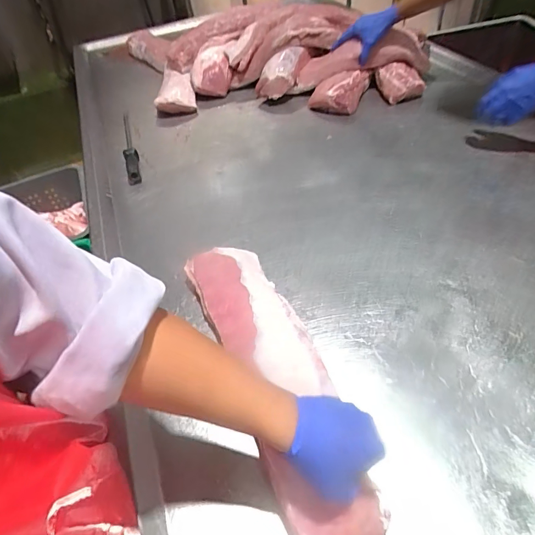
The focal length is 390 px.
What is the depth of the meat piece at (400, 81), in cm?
121.6
